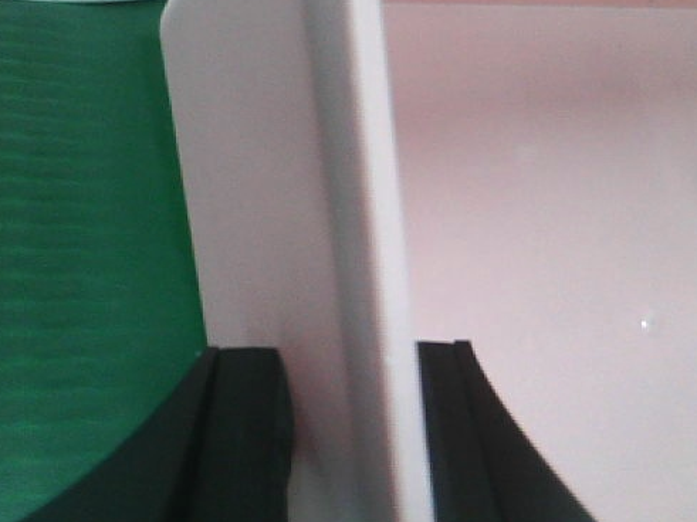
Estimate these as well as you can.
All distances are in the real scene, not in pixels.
| dist pixel (20, 450) to pixel (295, 160) | 29 cm |
| nearer to lens (pixel (20, 450) / pixel (295, 160)) | pixel (295, 160) |
| point-to-point distance pixel (577, 48)–pixel (375, 494) | 21 cm |
| pixel (469, 152)-pixel (308, 444) closer to camera | pixel (308, 444) |
| pixel (375, 494) range from camera | 10 cm |
| range to pixel (500, 285) | 22 cm |
| pixel (577, 48) z distance from camera | 26 cm |
